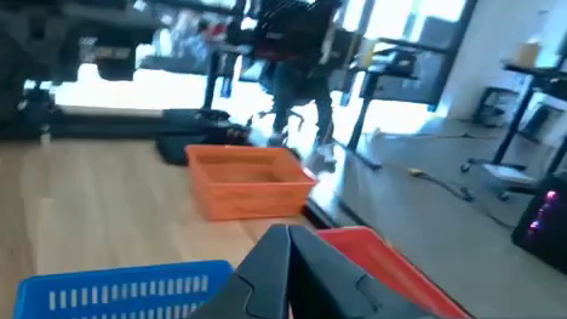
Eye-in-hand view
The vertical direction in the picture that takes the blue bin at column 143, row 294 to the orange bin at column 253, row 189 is up.
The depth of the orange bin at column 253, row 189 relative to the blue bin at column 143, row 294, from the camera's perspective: farther.
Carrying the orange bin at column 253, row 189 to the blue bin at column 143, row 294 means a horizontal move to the left in the frame.
